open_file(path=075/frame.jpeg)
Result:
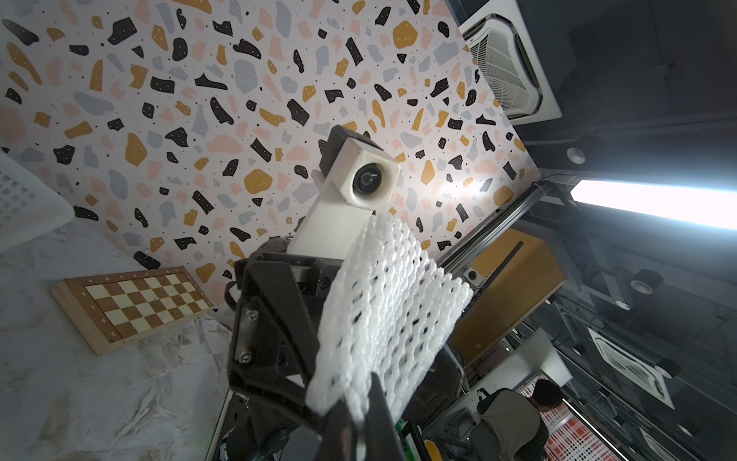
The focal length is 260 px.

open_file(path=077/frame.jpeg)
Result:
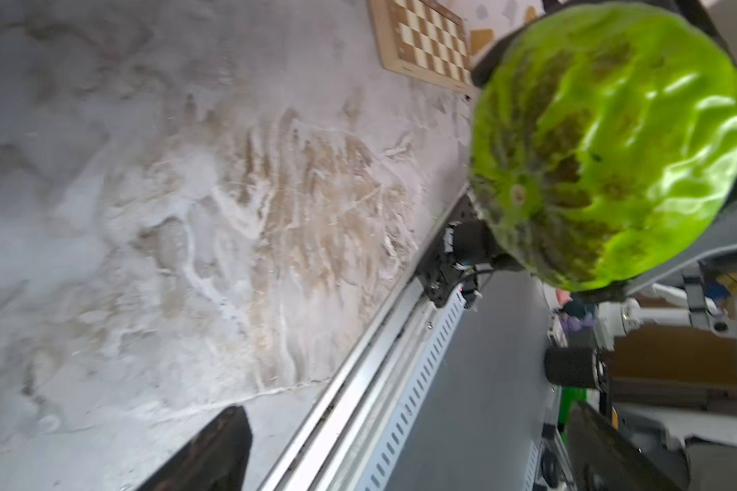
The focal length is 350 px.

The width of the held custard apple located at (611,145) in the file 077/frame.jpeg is sixty-one millimetres.
